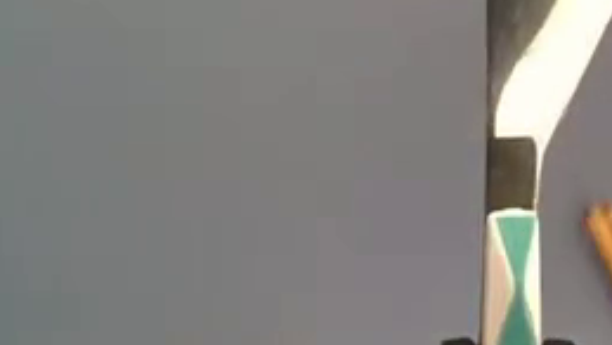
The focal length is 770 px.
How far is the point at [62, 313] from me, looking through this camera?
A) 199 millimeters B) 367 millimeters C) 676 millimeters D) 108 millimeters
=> A) 199 millimeters
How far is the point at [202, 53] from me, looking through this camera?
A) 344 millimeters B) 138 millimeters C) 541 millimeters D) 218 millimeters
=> D) 218 millimeters
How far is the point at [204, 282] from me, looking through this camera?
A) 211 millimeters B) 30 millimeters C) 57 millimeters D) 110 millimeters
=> A) 211 millimeters
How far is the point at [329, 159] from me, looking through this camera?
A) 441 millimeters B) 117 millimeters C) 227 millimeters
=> C) 227 millimeters
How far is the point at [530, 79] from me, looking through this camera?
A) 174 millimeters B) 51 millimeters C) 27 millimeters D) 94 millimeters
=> D) 94 millimeters
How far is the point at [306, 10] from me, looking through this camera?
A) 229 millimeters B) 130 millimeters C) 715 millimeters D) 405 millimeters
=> A) 229 millimeters
